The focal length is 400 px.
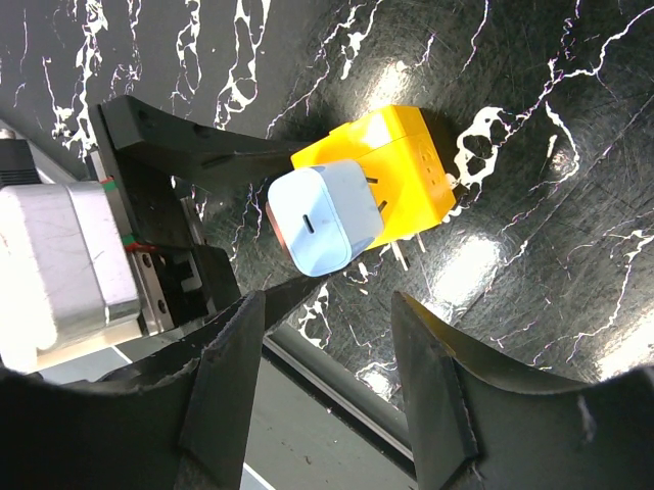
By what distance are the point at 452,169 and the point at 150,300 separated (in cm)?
17.0

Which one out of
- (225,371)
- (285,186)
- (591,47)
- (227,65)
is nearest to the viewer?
(225,371)

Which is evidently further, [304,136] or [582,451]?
[304,136]

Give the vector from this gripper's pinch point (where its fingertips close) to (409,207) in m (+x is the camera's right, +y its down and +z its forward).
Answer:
(0.036, -0.038, 0.027)

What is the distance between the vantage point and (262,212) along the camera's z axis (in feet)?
0.953

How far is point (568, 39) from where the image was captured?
0.188 metres

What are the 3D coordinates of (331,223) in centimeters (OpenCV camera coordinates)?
(0.0, -1.0, 15.4)

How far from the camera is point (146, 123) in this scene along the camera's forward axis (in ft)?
0.538

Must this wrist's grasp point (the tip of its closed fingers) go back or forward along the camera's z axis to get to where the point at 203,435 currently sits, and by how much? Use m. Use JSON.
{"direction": "back", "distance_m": 0.068}

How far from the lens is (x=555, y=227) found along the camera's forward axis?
0.213 metres

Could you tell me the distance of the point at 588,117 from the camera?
0.193 m

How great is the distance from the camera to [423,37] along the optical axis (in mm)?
213

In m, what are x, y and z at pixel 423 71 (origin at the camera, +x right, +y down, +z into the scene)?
(0.051, -0.097, 0.218)

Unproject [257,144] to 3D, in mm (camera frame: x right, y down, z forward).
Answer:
(-39, -55, 211)

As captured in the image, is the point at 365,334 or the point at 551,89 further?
the point at 365,334

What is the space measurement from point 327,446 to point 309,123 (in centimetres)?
25.4

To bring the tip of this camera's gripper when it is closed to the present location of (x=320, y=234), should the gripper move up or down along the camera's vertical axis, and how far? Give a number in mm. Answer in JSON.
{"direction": "up", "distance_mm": 25}

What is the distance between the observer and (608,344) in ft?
0.716

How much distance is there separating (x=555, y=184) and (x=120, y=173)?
207 mm

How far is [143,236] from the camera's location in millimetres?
158

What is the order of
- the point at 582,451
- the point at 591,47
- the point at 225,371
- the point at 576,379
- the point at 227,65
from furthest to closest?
1. the point at 227,65
2. the point at 576,379
3. the point at 591,47
4. the point at 225,371
5. the point at 582,451

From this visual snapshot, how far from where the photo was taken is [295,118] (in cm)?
25.8

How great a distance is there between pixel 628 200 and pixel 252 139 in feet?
0.631

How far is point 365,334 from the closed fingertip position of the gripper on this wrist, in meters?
0.143

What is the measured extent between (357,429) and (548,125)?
24.9cm

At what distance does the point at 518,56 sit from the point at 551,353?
16.5 centimetres

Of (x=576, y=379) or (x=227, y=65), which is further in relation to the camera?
(x=227, y=65)
